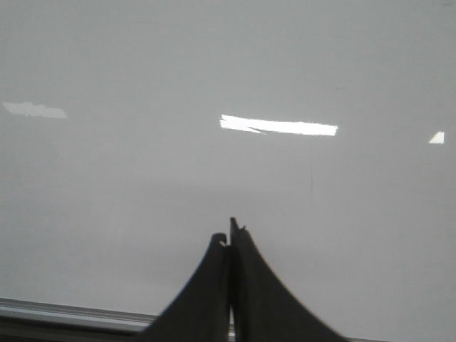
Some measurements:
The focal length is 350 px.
To be level with the bare board seen at <107, 186>, the gripper must still advance 22.8 cm.
The lateral shift required before the jaws line up with the bare board seen at <107, 186> is 12.4 cm left.
To grasp the rail seen at <65, 312>, the jaws have to slide left.
Relative to where the jaws point in the wrist view, the rail seen at <65, 312> is 20.7 cm down.
